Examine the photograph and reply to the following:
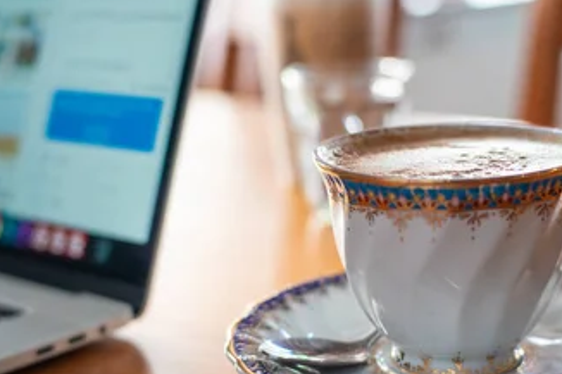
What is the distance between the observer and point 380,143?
459 mm

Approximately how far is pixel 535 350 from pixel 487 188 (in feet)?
0.36

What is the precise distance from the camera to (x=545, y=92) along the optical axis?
3.70ft

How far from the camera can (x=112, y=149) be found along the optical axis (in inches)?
22.8

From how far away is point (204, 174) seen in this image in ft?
3.13

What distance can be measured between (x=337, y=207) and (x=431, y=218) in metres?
0.05

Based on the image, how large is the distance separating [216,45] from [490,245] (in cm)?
216

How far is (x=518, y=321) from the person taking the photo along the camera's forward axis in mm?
412

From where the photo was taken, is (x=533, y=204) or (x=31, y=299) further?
(x=31, y=299)

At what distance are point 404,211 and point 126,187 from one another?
8.8 inches

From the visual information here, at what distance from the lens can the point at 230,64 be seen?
60.4 inches

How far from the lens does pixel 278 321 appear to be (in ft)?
1.57

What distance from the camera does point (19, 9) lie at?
66 cm

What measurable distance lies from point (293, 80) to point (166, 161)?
262 millimetres

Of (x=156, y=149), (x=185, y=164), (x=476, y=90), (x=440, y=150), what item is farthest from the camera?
(x=476, y=90)

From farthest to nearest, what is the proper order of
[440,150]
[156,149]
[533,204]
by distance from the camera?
[156,149] → [440,150] → [533,204]

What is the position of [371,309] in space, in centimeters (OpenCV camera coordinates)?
(4, 5, 43)

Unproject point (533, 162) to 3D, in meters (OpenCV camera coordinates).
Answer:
(0.10, -0.01, 0.41)

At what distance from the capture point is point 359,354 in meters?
0.44

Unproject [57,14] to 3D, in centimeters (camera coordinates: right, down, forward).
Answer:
(-14, -10, 63)

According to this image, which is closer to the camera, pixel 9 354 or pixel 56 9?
pixel 9 354

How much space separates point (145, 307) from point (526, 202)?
0.24 m

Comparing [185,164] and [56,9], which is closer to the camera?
[56,9]
